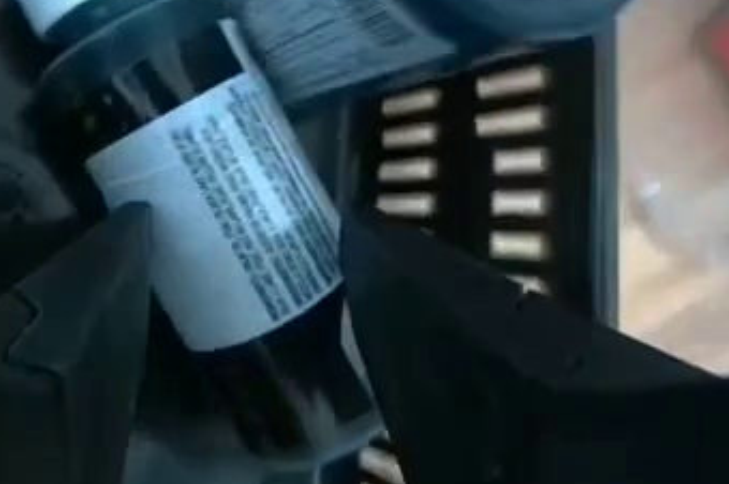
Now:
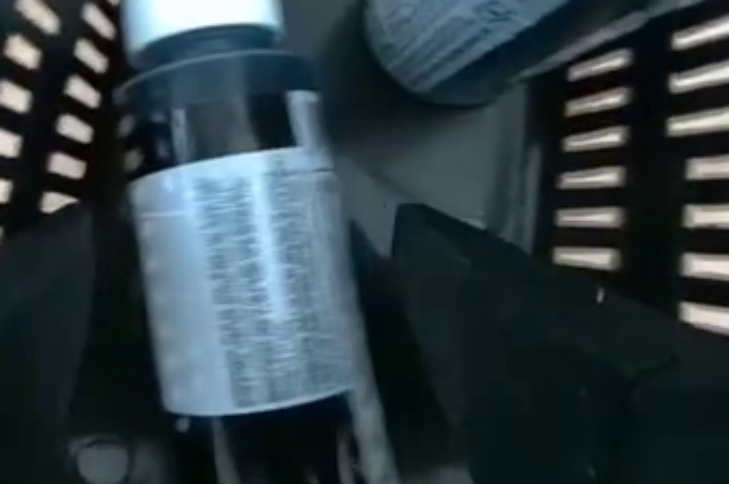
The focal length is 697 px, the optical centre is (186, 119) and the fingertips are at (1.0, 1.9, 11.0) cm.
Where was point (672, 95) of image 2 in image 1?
[475, 134]
